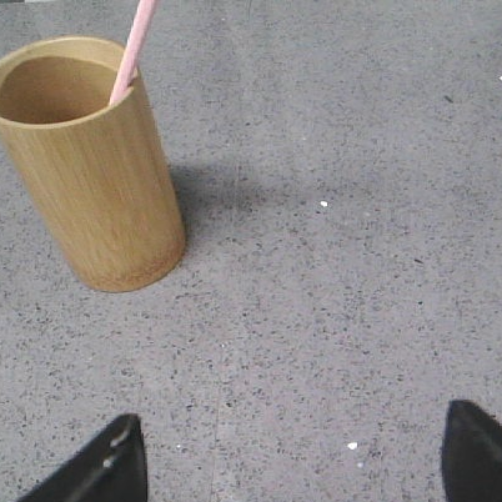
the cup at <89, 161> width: 8 cm
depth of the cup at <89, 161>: 30 cm
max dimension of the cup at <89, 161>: 15 cm
